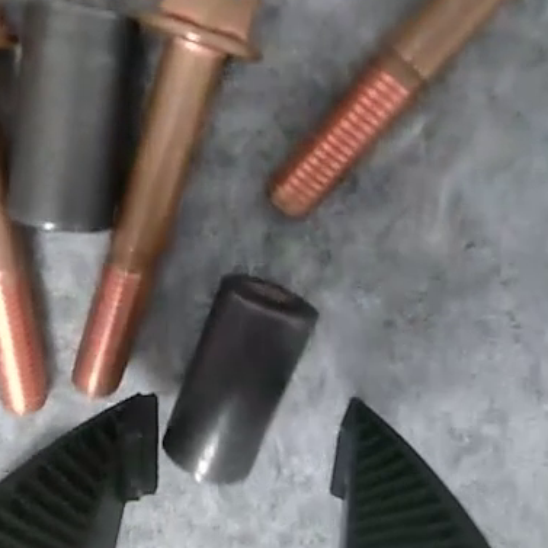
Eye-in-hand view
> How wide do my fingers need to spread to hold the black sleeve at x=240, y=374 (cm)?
About 1.7 cm
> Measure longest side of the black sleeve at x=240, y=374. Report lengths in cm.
About 3.7 cm
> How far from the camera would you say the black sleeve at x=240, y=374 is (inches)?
About 4.3 in
